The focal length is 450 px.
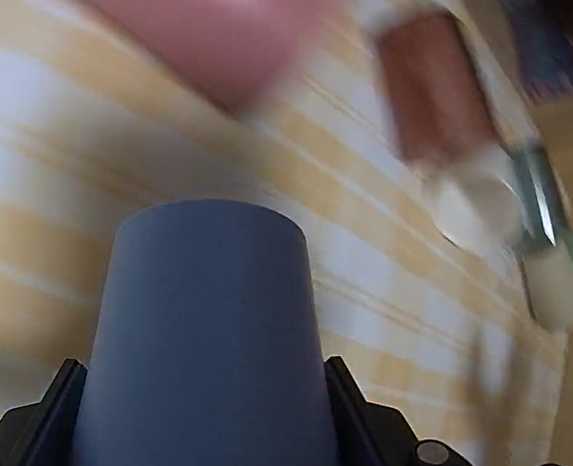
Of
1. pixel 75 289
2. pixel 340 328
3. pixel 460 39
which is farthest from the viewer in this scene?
pixel 460 39

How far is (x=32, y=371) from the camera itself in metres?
0.132

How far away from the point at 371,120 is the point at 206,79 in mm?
144

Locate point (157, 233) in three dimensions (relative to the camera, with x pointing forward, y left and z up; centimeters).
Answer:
(9.8, 2.9, 0.0)

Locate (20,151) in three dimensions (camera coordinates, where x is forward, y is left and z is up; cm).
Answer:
(13.8, 9.3, 3.0)

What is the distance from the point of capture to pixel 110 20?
16.7cm

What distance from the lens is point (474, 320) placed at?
1.170ft

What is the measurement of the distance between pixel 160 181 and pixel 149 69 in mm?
50

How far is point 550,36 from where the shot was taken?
638 mm

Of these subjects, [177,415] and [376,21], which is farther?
[376,21]

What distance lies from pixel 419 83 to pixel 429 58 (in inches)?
0.68

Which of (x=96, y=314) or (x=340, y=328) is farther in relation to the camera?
(x=340, y=328)

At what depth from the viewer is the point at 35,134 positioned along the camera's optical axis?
14.2cm

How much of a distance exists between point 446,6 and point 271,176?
354 mm

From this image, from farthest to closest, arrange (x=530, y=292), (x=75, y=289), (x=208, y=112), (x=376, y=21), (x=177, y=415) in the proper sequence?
(x=530, y=292)
(x=376, y=21)
(x=208, y=112)
(x=75, y=289)
(x=177, y=415)

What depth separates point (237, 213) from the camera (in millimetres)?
103

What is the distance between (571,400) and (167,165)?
2.412 feet

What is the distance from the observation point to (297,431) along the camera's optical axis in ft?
0.265

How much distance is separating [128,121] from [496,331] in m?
0.373

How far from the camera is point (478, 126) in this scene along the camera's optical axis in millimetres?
251

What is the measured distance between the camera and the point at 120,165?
0.540ft

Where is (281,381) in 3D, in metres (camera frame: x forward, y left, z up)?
(0.085, 0.000, -0.029)

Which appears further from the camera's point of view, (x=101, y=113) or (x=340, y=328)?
(x=340, y=328)
